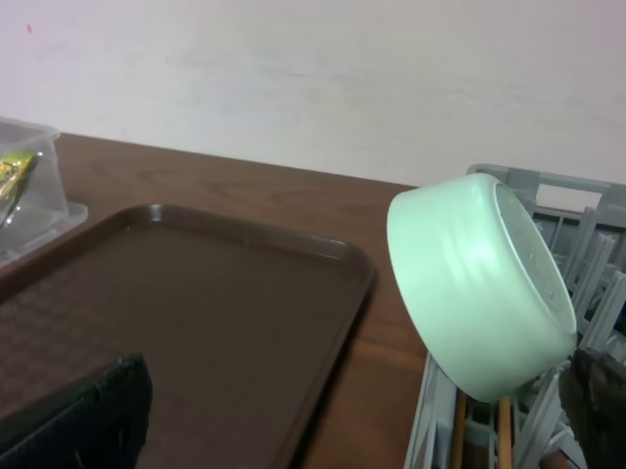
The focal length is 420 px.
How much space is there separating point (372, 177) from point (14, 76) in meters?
0.624

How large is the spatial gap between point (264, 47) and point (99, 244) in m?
0.331

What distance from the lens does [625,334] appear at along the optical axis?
294mm

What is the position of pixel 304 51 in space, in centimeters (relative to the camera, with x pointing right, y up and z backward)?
(-1.0, 24.5, -56.5)

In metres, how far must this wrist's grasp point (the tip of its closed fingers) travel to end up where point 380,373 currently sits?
0.231

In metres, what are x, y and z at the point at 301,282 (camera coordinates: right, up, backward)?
(-0.009, -0.045, -0.405)

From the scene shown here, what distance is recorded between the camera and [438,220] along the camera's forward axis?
157 millimetres

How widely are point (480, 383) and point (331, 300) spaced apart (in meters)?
0.231

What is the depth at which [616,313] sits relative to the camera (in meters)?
0.271

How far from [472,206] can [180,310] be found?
0.285m

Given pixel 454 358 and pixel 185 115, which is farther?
pixel 185 115

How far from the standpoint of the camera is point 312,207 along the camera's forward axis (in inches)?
21.30

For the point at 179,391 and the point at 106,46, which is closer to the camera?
the point at 179,391

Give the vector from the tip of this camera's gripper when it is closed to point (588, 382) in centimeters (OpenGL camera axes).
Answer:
(4.8, 0.4, 1.4)

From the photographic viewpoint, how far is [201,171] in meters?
0.634

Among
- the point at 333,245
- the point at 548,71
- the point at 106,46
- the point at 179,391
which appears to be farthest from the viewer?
the point at 106,46

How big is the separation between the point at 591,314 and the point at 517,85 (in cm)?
29.5

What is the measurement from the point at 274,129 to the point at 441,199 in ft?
1.646

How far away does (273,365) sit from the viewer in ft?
1.039

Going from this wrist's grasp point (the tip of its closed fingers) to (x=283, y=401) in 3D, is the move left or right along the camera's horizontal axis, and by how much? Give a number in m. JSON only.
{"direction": "left", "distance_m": 0.027}

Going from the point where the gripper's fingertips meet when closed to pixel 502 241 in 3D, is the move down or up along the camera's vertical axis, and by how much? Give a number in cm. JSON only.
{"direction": "up", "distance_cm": 3.2}

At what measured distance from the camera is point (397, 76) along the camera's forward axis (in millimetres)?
540

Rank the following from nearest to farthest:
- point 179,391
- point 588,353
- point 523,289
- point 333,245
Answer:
point 588,353 < point 523,289 < point 179,391 < point 333,245

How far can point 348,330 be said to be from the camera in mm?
340

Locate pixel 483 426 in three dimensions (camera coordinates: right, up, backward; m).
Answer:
(0.106, -0.119, -0.253)

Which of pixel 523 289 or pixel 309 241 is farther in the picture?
pixel 309 241

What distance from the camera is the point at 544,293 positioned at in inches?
5.75
